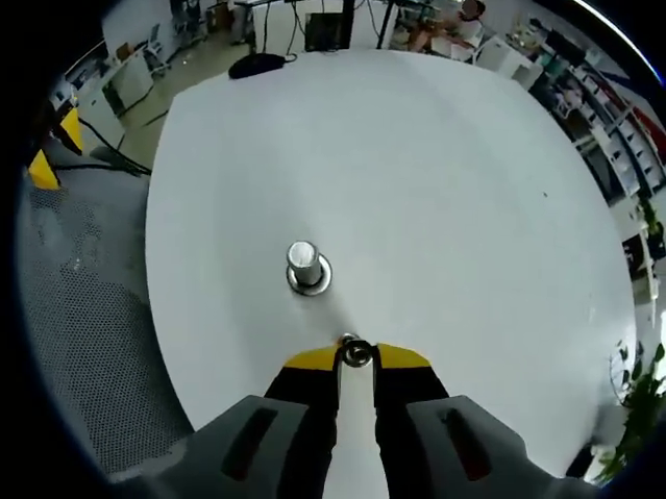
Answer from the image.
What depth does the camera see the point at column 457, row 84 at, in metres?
0.332
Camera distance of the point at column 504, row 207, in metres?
0.224
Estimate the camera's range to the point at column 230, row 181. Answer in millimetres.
216
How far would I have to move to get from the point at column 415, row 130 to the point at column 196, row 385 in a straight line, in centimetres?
39.1
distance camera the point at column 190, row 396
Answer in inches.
5.6
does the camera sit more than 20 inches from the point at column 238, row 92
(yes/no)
No
